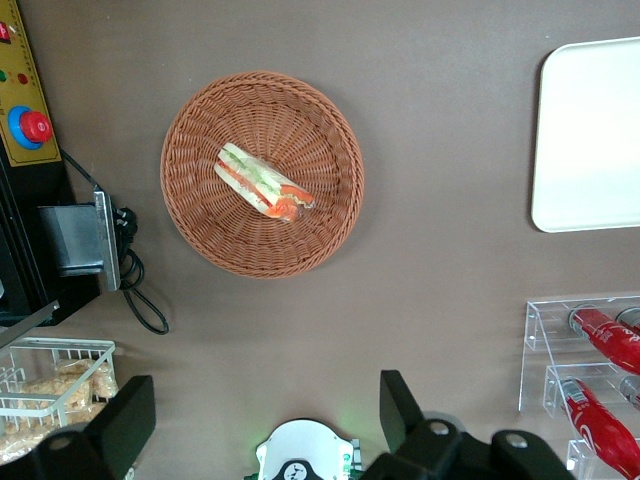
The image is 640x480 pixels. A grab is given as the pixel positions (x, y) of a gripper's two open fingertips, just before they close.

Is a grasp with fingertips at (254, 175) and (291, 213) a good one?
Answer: No

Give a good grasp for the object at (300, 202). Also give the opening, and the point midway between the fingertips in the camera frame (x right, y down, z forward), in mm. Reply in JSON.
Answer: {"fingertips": [[257, 219], [282, 165]], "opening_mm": 79, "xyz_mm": [-69, -68, 503]}

